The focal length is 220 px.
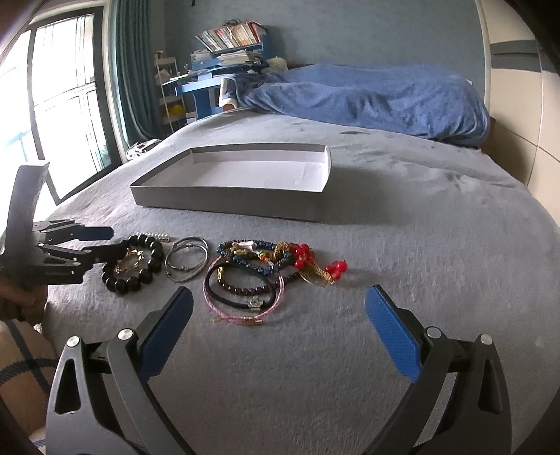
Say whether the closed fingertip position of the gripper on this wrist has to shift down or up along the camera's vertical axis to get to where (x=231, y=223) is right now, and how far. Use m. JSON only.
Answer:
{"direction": "up", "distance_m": 0.043}

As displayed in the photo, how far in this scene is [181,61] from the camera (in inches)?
62.26

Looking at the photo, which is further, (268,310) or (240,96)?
(240,96)

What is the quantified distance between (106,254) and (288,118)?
0.900 metres

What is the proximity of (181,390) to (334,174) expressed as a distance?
0.352 m

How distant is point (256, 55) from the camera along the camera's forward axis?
113.4 cm

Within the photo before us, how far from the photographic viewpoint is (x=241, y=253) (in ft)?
0.638

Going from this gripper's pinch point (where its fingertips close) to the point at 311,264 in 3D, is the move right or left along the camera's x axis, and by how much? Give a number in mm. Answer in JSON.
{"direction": "right", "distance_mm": 28}

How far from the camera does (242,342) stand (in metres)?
0.129

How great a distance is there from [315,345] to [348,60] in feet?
6.166

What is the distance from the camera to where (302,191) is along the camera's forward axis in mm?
217

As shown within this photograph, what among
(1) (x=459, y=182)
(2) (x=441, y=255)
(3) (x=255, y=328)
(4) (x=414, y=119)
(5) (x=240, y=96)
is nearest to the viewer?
(3) (x=255, y=328)

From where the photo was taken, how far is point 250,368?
11.4 cm

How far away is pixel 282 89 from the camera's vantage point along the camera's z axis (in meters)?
0.936

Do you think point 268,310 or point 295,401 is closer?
point 295,401

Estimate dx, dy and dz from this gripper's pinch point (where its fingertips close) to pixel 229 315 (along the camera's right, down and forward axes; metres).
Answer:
(-0.036, 0.026, 0.019)

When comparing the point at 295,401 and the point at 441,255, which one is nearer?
the point at 295,401

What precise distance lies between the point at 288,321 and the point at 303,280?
40 mm

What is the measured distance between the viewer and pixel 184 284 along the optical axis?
0.173 metres

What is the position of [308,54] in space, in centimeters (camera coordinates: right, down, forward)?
(25.1, -143.4, 131.4)

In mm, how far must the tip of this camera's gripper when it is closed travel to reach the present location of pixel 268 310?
26

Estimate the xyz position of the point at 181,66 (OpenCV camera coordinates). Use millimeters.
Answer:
(-1019, -1730, 1620)

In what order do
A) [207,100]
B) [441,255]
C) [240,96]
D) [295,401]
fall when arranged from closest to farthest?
[295,401] → [441,255] → [240,96] → [207,100]

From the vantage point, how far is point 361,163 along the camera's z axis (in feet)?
1.274

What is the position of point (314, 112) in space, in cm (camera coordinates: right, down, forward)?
(17.5, -55.1, 89.6)

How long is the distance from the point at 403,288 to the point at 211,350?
157mm

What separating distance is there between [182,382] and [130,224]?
241 millimetres
